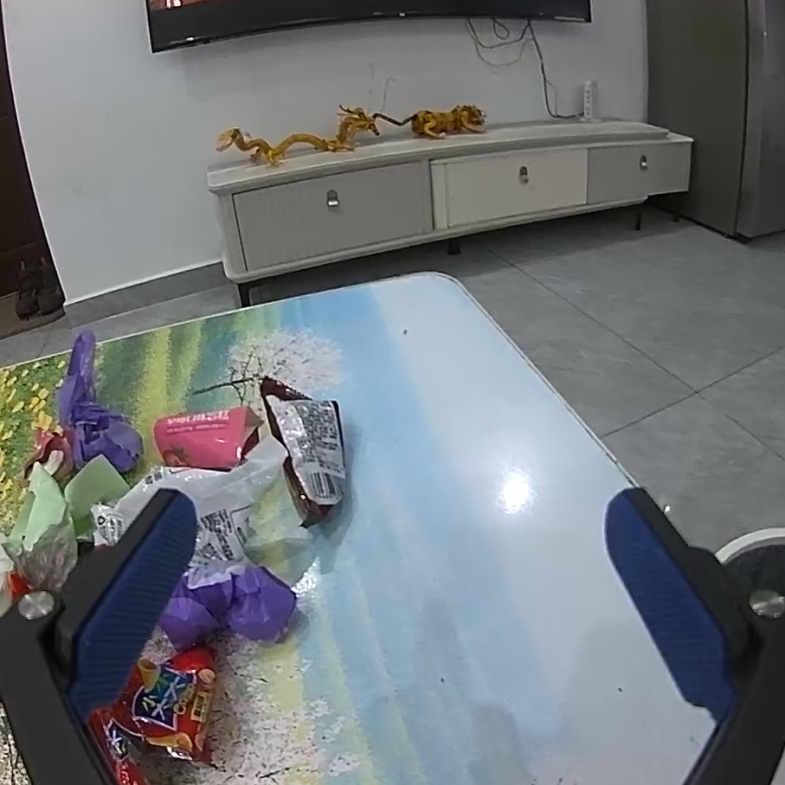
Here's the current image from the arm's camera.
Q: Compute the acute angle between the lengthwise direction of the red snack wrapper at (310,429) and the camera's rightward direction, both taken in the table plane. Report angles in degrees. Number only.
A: 68
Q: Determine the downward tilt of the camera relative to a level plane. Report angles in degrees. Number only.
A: 36
